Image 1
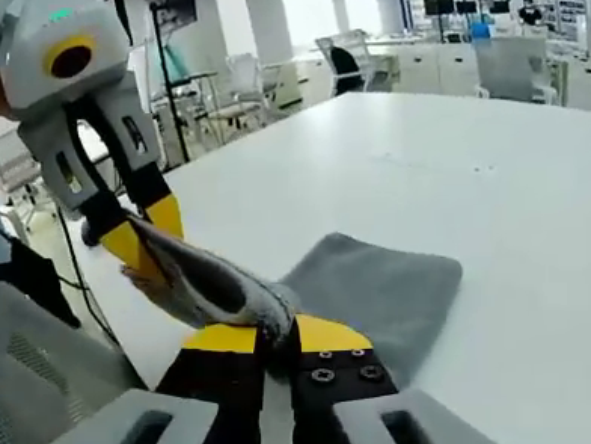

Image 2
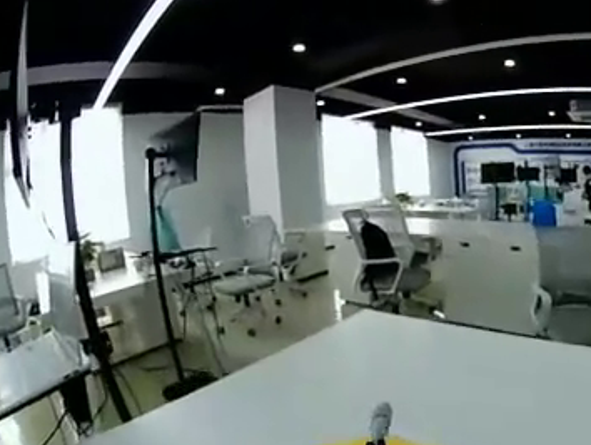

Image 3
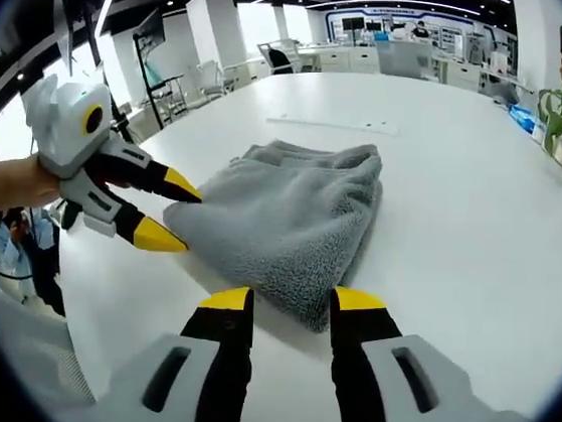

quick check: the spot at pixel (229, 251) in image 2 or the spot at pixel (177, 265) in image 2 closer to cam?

The spot at pixel (177, 265) in image 2

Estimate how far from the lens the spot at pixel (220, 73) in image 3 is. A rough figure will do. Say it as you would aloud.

Two hundred sixty-nine centimetres

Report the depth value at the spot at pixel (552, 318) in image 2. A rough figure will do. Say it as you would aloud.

One hundred sixty centimetres

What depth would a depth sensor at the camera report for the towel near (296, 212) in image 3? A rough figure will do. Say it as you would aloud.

Seventeen centimetres

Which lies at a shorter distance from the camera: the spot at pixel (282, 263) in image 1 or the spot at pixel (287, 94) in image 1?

The spot at pixel (282, 263) in image 1

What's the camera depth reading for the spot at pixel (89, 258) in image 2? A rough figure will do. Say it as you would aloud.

Two hundred seventy-two centimetres

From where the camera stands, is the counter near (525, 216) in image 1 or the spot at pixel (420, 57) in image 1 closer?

The counter near (525, 216) in image 1

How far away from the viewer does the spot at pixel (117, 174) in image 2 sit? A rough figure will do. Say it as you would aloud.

Four hundred twenty-one centimetres

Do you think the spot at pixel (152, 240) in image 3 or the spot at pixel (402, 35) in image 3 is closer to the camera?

The spot at pixel (152, 240) in image 3

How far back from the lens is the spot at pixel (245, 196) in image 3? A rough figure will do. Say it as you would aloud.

Twenty-one centimetres

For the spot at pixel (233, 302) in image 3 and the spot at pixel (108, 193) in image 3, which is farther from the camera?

The spot at pixel (108, 193) in image 3

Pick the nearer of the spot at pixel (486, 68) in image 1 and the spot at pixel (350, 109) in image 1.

The spot at pixel (350, 109) in image 1

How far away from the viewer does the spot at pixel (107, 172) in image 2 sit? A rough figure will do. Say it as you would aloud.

Four hundred thirteen centimetres

